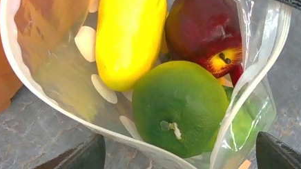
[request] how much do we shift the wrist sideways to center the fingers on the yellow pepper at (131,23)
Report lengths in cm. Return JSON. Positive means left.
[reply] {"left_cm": 3.7}
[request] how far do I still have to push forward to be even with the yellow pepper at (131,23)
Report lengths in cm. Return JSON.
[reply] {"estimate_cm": 11.2}
